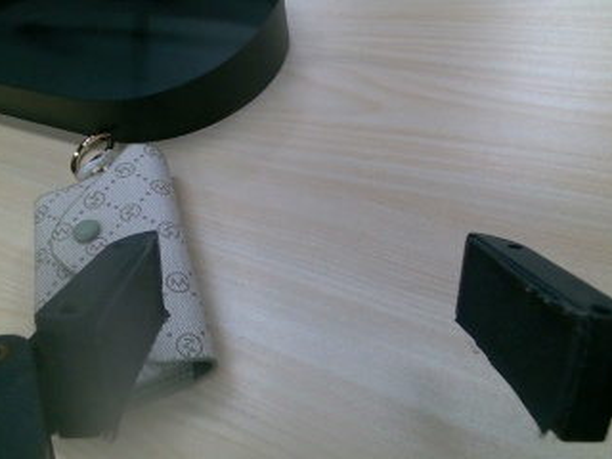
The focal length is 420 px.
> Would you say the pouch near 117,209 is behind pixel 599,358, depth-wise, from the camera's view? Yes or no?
yes
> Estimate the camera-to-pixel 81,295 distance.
3 inches
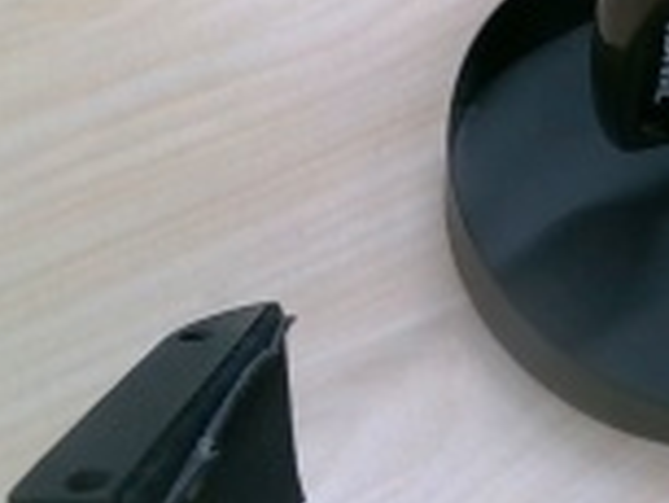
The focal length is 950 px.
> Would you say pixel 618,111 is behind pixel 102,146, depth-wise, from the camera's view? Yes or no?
no
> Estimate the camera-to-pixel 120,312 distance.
11 inches
